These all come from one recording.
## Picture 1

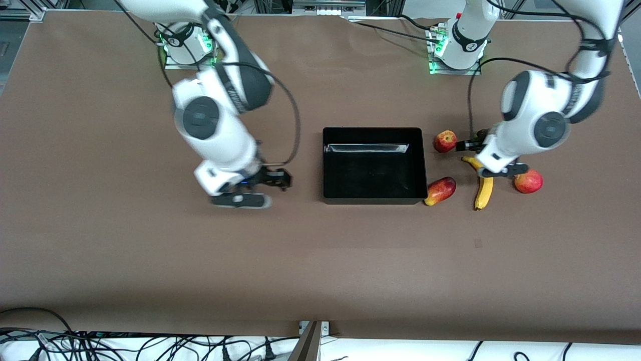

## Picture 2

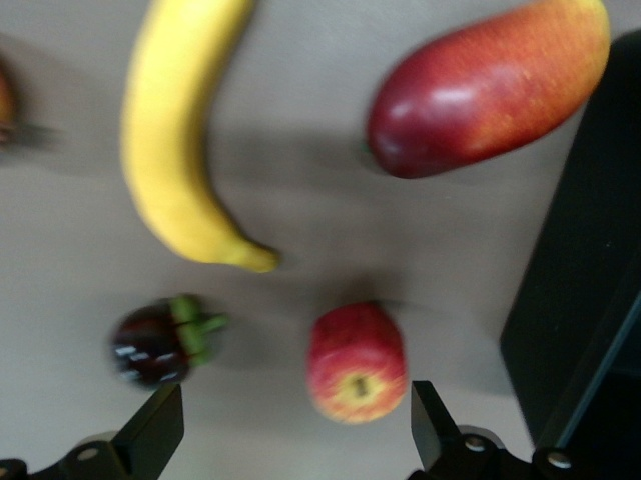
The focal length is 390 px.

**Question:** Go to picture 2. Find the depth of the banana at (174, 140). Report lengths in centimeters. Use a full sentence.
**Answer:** The scene depth at the banana at (174, 140) is 20.9 centimeters.

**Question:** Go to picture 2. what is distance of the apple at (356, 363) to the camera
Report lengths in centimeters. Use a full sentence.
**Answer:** The apple at (356, 363) lies at roughly 23.3 centimeters from the camera.

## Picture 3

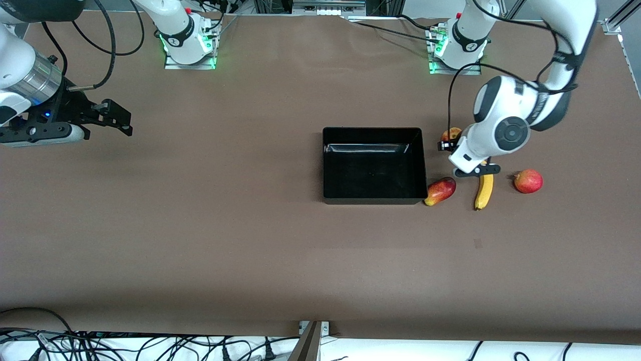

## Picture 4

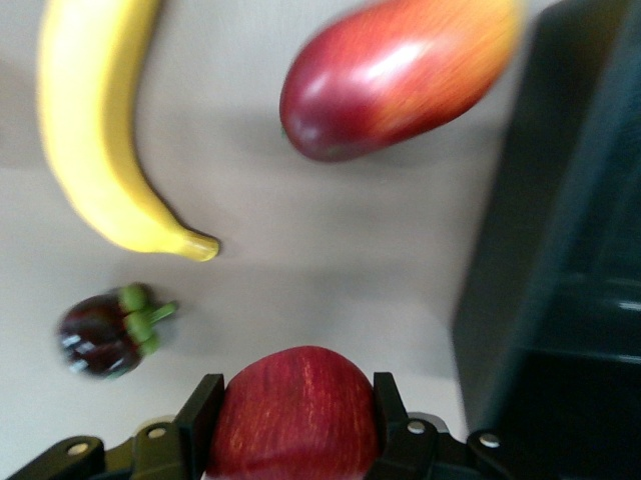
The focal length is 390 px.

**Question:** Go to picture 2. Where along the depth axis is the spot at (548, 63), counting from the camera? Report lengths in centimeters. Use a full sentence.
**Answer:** The z-distance from the camera to the spot at (548, 63) is 16.4 centimeters.

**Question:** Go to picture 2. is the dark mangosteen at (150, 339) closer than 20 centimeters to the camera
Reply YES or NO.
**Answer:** NO

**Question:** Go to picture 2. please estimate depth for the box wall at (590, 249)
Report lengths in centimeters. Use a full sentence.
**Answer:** The camera is separated from the box wall at (590, 249) by 20.2 centimeters.

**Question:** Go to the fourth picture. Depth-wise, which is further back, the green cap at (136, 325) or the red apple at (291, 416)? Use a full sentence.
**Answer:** Comparing how far the green cap at (136, 325) and the red apple at (291, 416) are from the camera, the farther is the green cap.

